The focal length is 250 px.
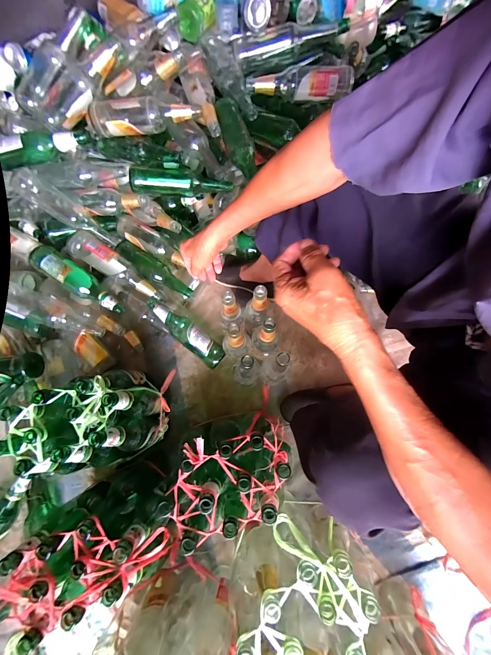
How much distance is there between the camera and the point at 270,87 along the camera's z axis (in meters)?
0.625

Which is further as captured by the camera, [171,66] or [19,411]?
[171,66]

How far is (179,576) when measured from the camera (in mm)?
565

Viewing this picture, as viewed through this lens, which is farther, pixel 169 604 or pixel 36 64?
pixel 36 64

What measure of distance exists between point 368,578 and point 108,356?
2.440ft

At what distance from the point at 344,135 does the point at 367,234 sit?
156 mm

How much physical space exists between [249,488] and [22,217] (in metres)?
0.860

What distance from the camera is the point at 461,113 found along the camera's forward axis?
0.621 feet

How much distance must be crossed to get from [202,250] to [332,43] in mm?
722

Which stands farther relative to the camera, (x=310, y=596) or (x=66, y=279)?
(x=66, y=279)

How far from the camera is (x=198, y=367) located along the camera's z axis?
2.409ft

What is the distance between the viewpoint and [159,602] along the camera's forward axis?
497 mm

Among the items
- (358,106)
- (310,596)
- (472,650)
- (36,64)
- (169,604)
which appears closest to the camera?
(358,106)

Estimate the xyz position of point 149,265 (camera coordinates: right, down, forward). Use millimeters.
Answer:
(-268, -172, 704)

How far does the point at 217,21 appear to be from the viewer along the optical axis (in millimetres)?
632

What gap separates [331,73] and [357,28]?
0.234 metres

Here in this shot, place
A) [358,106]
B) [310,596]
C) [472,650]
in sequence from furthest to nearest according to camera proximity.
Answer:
[472,650] → [310,596] → [358,106]

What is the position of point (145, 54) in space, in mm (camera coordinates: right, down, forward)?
(-226, -615, 568)

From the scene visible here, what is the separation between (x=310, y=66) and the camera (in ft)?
2.058

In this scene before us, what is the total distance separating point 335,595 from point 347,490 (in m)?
0.274

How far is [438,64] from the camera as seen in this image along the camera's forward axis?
18.8 cm

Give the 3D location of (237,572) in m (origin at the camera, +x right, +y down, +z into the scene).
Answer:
(-0.016, 0.510, 0.525)

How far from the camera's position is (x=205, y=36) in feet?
2.114
